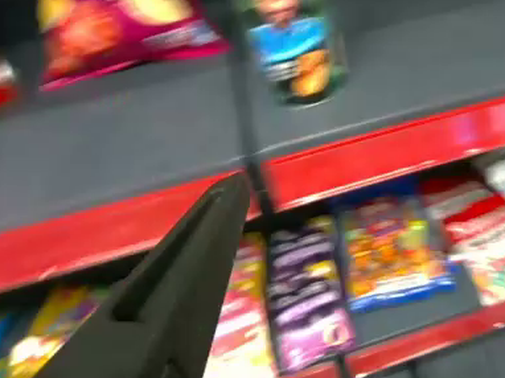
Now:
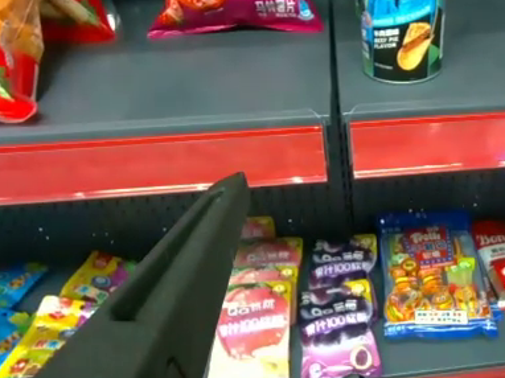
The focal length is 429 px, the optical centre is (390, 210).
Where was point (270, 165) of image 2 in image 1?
hidden
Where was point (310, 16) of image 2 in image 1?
[207, 39]
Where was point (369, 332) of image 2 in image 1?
[339, 309]
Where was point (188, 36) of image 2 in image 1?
[90, 78]
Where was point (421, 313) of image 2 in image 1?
[381, 283]
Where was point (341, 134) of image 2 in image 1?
[262, 172]
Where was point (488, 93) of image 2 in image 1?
[390, 106]
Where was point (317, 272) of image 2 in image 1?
[281, 262]
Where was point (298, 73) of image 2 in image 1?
[209, 110]
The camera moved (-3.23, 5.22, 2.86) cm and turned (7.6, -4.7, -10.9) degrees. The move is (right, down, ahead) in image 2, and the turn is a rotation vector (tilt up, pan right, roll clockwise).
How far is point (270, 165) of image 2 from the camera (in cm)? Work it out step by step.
Match in image 1: hidden, so can't triangulate
Estimated depth ≈ 29.5 cm
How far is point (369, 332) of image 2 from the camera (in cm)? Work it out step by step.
Match in image 1: (339, 309)
Lens distortion: small
Corrected for the turn = (339, 309) rotated by (-7.6, 4.7, 10.9) degrees = (349, 361)
Disparity in y = 361 - 332 = 29 px
Pixels from centre = 361 - 210 = 151 px
Depth = (focal length * move down - pixels from centre * move ahead) / disparity = (429 * 5.22 - 151 * 2.86) / 29 = (2239.38 - 431.86) / 29 = 1807.52 / 29 = 62.3 cm
